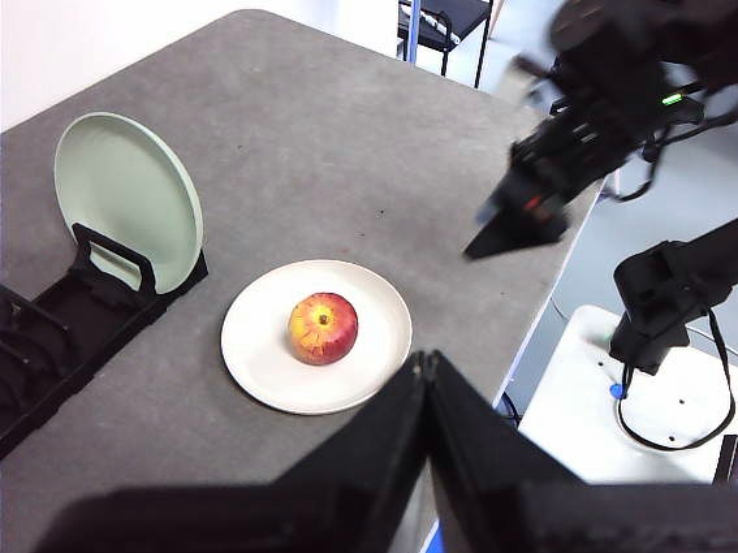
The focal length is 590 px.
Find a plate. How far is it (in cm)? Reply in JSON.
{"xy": [290, 385], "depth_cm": 60.4}
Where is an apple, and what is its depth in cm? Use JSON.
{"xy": [322, 320], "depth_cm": 60.6}
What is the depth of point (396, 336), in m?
0.657
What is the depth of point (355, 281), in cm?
70.0
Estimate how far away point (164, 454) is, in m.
0.553
